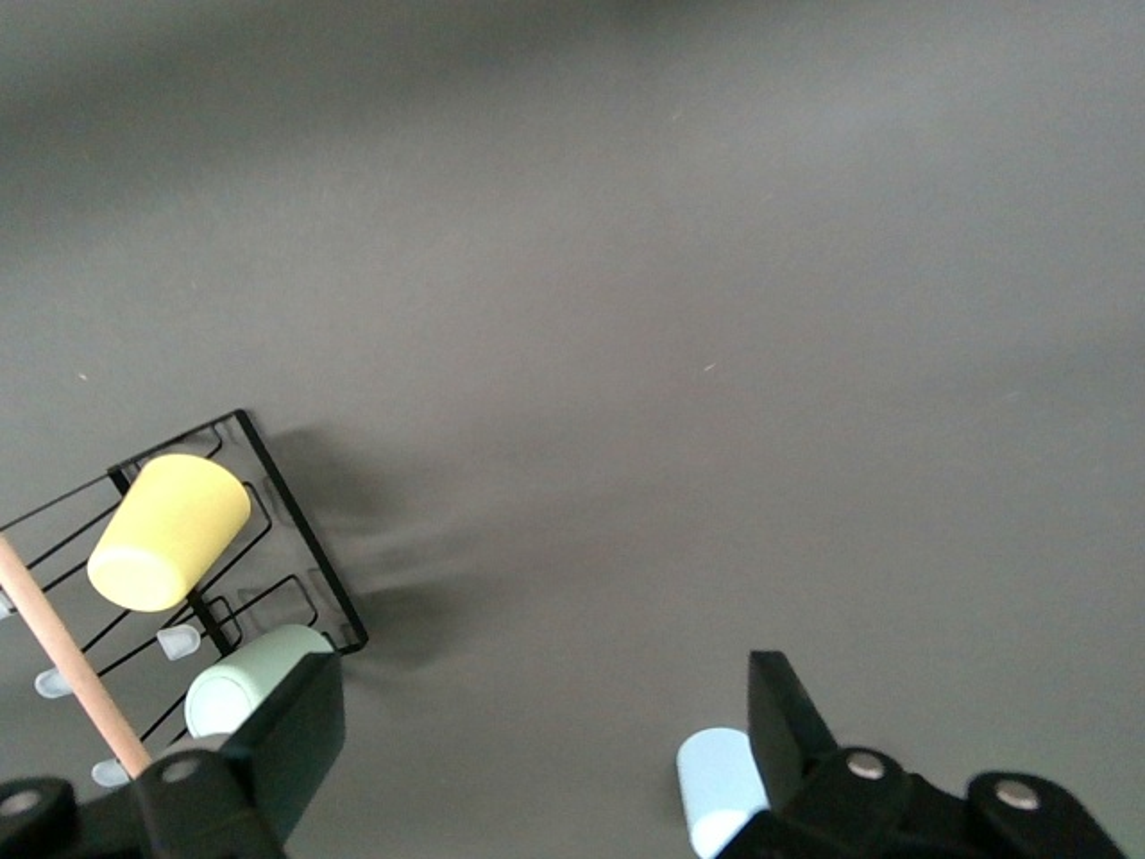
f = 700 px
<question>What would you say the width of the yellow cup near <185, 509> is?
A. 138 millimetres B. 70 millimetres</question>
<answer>B</answer>
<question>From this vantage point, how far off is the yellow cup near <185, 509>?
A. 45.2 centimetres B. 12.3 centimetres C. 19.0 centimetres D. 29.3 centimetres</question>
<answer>A</answer>
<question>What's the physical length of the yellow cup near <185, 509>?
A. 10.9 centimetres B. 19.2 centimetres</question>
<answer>A</answer>
